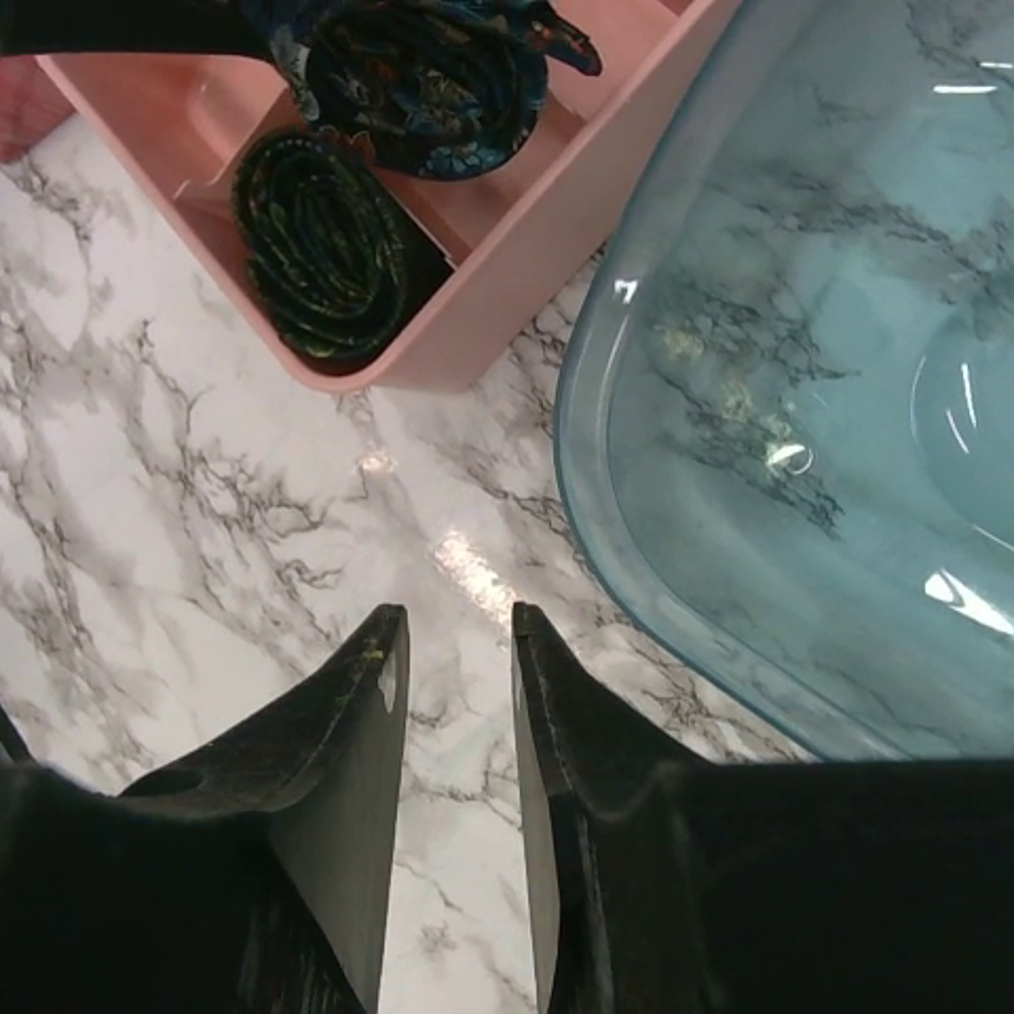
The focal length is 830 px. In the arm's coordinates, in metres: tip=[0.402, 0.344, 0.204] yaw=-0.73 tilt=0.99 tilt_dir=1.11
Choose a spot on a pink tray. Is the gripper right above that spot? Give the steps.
Pink tray: at (516, 231)
Spot straight below the gripper: (604, 597)
Offset right in the picture ≈ -0.025 m
Offset up in the picture ≈ 0.113 m
Picture right, in the arm's axes = (cos(yaw), sin(yaw)) = (cos(-0.73), sin(-0.73)) = (0.745, -0.667)
Picture up, in the arm's axes = (-sin(yaw), cos(yaw)) = (0.667, 0.745)
Move = offset right × picture right + offset up × picture up = -0.025 × (0.745, -0.667) + 0.113 × (0.667, 0.745) = (0.057, 0.101) m
Target = tip + move = (0.402, 0.344) + (0.057, 0.101) = (0.459, 0.445) m
Distance to move = √(0.057² + 0.101²) = 0.116 m
Lined up (within 0.02 m)? 0.116 ≥ 0.02, so no
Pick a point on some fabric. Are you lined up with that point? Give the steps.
Fabric: at (343, 269)
Spot straight below the gripper: (604, 597)
Offset right in the picture ≈ -0.105 m
Offset up in the picture ≈ 0.122 m
Picture right, in the arm's axes = (cos(yaw), sin(yaw)) = (cos(-0.73), sin(-0.73)) = (0.745, -0.667)
Picture up, in the arm's axes = (-sin(yaw), cos(yaw)) = (0.667, 0.745)
Move = offset right × picture right + offset up × picture up = -0.105 × (0.745, -0.667) + 0.122 × (0.667, 0.745) = (0.003, 0.161) m
Target = tip + move = (0.402, 0.344) + (0.003, 0.161) = (0.405, 0.505) m
Distance to move = √(0.003² + 0.161²) = 0.161 m
Lined up (within 0.02 m)? 0.161 ≥ 0.02, so no
